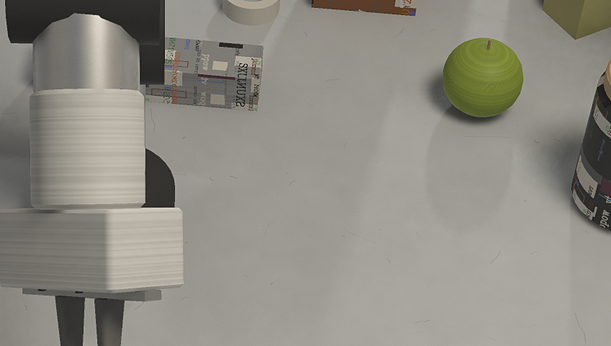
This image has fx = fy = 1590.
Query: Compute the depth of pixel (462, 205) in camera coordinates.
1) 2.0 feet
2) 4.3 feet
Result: 2
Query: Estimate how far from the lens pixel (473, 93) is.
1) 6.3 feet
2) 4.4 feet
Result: 2
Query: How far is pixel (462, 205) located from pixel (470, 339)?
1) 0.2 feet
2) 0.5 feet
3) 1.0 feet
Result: 2
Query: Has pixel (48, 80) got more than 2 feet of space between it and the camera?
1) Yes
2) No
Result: 1
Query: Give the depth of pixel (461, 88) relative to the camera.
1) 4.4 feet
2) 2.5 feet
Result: 1
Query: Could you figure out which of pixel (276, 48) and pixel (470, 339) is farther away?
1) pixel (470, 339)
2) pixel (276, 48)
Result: 2
